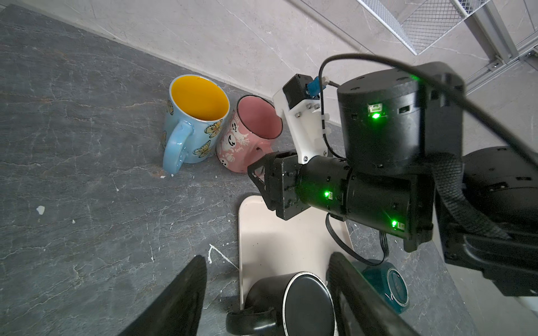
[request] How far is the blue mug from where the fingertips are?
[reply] Distance from the claw tips to the blue mug is estimated at 8.2 in.
